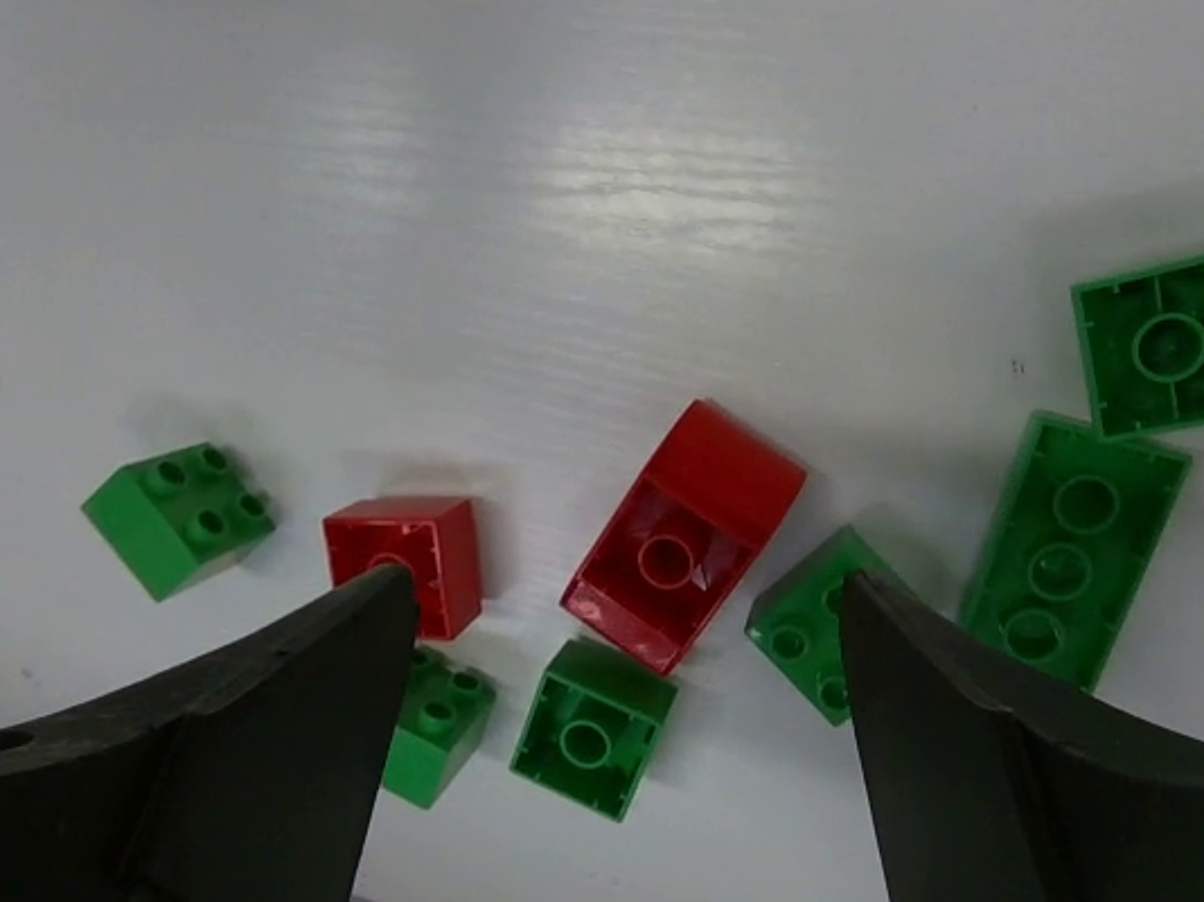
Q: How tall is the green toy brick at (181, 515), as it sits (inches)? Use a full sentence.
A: The green toy brick at (181, 515) stands 1.2 inches high.
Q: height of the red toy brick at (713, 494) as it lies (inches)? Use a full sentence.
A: In this pose, the height of the red toy brick at (713, 494) is 0.9 inches.
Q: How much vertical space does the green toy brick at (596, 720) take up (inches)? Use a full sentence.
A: In this pose, the height of the green toy brick at (596, 720) is 0.9 inches.
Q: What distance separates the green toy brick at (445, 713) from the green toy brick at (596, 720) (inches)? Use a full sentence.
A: The estimated distance from the green toy brick at (596, 720) to the green toy brick at (445, 713) is 1.6 inches.
